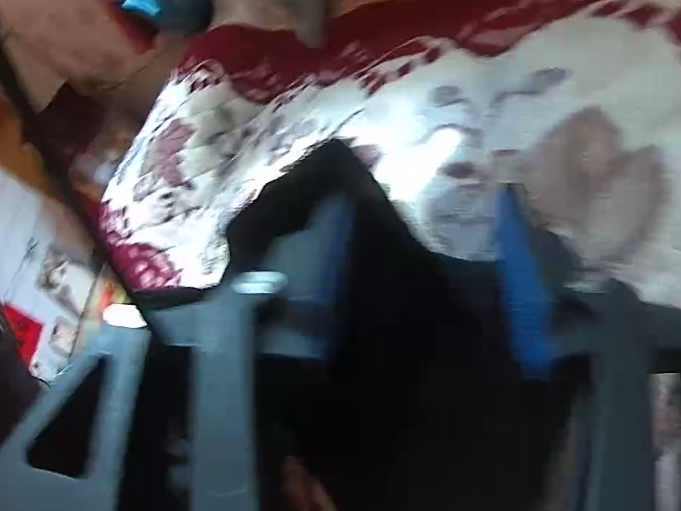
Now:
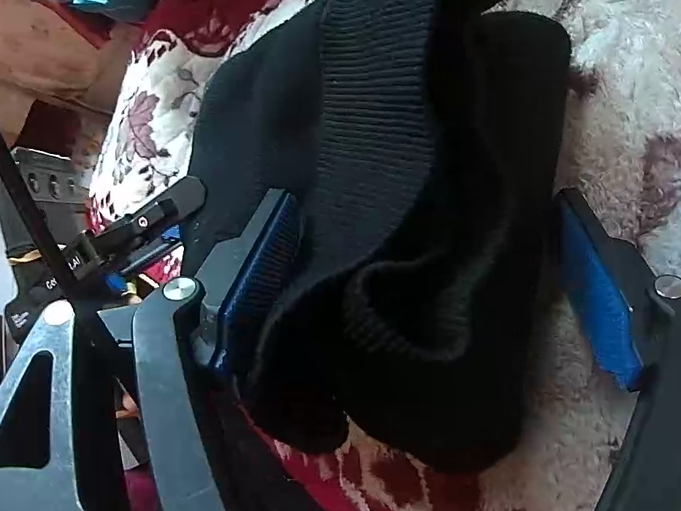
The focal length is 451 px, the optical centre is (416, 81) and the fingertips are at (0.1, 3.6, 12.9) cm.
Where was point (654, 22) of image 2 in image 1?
out of view
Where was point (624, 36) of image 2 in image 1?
[680, 290]
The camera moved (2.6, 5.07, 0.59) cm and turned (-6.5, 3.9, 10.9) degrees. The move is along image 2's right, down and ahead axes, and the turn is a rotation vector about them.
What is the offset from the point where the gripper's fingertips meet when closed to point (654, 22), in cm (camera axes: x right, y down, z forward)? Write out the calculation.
Same point in image 1: out of view, so can't triangulate
Estimated depth ~ 11.6 cm
Right of the camera ~ 6.8 cm
Down from the camera ~ -1.7 cm
Offset = (right, down, depth) - fingertips = (6.8, -1.7, 11.6) - (0.1, 3.6, 12.9) = (6.7, -5.3, -1.3) cm
Would closing now pinch that exact spot? no
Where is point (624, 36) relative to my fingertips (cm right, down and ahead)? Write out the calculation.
Same point in image 1: (680, 290)
Lens distortion: too large to triangulate
Estimated depth ~ 12.2 cm
Right of the camera ~ 6.1 cm
Down from the camera ~ -1.3 cm
Offset = (right, down, depth) - fingertips = (6.1, -1.3, 12.2) - (0.1, 3.6, 12.9) = (6.0, -4.9, -0.7) cm
Would closing now pinch that exact spot? no
